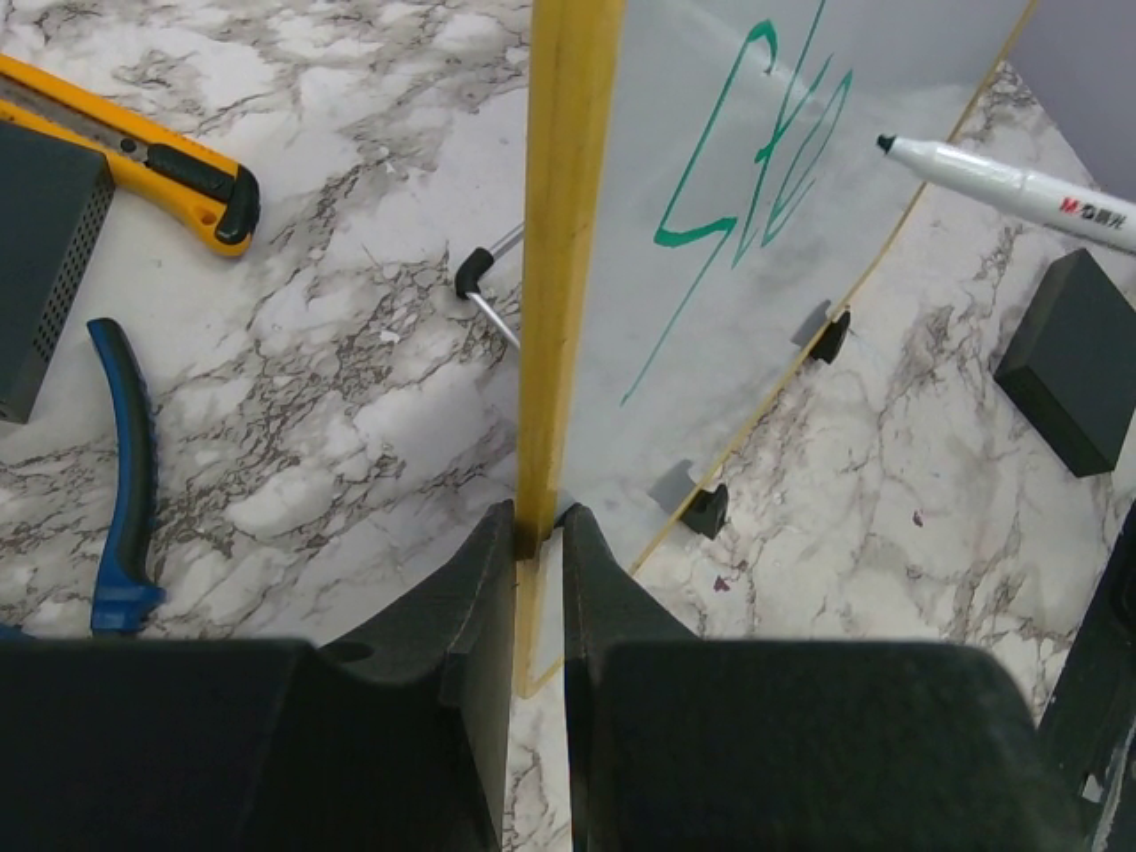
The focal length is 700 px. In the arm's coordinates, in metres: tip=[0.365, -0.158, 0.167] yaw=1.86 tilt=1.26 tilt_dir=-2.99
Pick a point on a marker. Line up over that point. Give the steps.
Marker: pixel (1026, 194)
Going straight down, the gripper lands at: (542, 522)
Error right in the image ≈ 0.085 m
Error up in the image ≈ 0.066 m
Image right, in the arm's axes = (cos(yaw), sin(yaw)) = (cos(1.86), sin(1.86)) = (-0.285, 0.958)
Image up, in the arm's axes = (-sin(yaw), cos(yaw)) = (-0.958, -0.285)
Move = error right · image right + error up · image up = 0.085 · (-0.285, 0.958) + 0.066 · (-0.958, -0.285) = (-0.087, 0.063) m
Target = tip + move = (0.365, -0.158) + (-0.087, 0.063) = (0.278, -0.095) m
Length of the move = √((-0.087)² + 0.063²) = 0.107 m
Lined up before the move (within 0.02 m)? 0.107 ≥ 0.02, so no
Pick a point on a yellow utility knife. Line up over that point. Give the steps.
Yellow utility knife: pixel (187, 178)
Going straight down, the gripper lands at: (542, 522)
Error right in the image ≈ -0.104 m
Error up in the image ≈ 0.152 m
Image right, in the arm's axes = (cos(yaw), sin(yaw)) = (cos(1.86), sin(1.86)) = (-0.285, 0.958)
Image up, in the arm's axes = (-sin(yaw), cos(yaw)) = (-0.958, -0.285)
Move = error right · image right + error up · image up = -0.104 · (-0.285, 0.958) + 0.152 · (-0.958, -0.285) = (-0.116, -0.143) m
Target = tip + move = (0.365, -0.158) + (-0.116, -0.143) = (0.249, -0.301) m
Length of the move = √((-0.116)² + (-0.143)²) = 0.184 m
Lined up before the move (within 0.02 m)? 0.184 ≥ 0.02, so no
